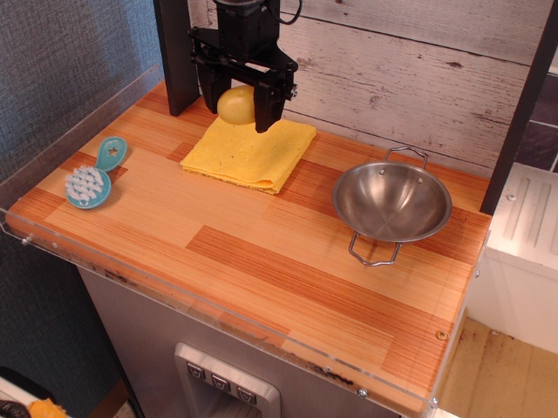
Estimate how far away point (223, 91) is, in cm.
46.6
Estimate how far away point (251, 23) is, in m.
0.392
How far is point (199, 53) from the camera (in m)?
0.447
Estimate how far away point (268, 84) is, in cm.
41.0
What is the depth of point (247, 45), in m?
0.401
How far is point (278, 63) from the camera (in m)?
0.404
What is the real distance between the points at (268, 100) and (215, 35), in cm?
7.3
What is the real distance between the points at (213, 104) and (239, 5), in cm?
10.7
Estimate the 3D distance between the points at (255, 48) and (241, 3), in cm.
4.3
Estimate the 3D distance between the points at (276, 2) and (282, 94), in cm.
7.0
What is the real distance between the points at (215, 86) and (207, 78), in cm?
1.3
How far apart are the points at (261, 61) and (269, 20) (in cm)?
3.5
